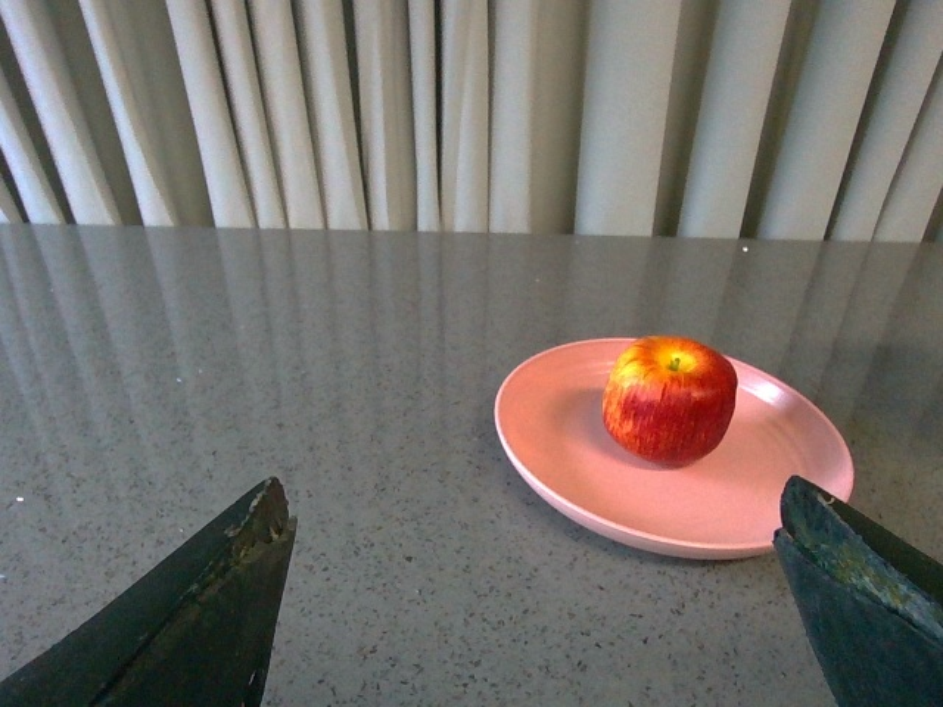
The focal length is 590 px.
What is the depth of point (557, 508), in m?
0.29
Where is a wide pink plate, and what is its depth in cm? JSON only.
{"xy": [712, 508], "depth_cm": 31.0}
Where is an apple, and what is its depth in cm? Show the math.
Pixel: (669, 396)
Endpoints: (608, 377), (730, 422)
Apparent size = sqrt((730 - 608)^2 + (422 - 377)^2) = 130 px
True size ≈ 6.7 cm
Distance from the camera = focal length * true size / apparent size = 590 * 6.7 / 130 = 30.4 cm
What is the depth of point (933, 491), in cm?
33.2
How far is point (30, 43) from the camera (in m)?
0.63
